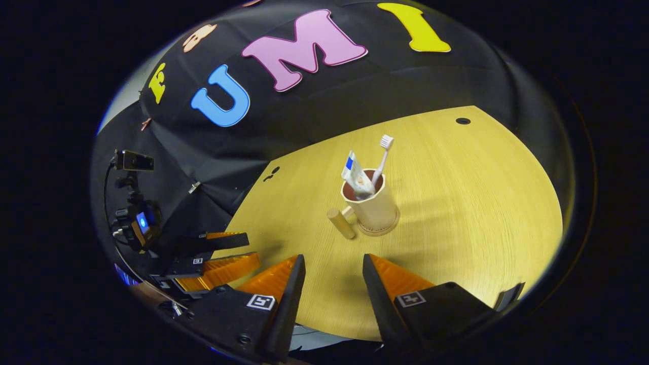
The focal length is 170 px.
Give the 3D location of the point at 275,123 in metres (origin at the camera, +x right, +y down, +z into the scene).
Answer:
(-0.225, -0.322, 0.659)

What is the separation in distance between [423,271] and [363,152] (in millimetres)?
428

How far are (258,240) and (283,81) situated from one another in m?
0.640

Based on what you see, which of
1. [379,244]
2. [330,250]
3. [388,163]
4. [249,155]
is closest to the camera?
[379,244]

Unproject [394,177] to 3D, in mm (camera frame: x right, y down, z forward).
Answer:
(167, -27, 368)

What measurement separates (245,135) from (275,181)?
12.23 inches

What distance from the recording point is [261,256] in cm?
39.9

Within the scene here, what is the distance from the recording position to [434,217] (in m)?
0.243

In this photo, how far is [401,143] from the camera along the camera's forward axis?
17.47 inches

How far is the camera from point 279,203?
56.1 centimetres

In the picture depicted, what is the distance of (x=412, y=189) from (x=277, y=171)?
63.9 cm

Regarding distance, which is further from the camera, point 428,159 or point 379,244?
point 428,159

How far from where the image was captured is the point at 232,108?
1.818 feet

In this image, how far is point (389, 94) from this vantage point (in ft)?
1.522

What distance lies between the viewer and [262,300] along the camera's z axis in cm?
6.7

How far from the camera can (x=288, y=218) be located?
470 mm

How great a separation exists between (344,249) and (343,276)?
2.43 inches

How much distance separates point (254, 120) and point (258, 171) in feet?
1.208

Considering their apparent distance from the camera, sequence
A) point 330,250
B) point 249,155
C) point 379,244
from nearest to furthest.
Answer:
point 379,244, point 330,250, point 249,155

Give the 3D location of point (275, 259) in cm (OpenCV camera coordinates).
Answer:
(-13.0, 21.2, 36.7)

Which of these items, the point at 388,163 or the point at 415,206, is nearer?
the point at 415,206

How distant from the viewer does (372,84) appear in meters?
0.446

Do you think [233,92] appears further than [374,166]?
Yes
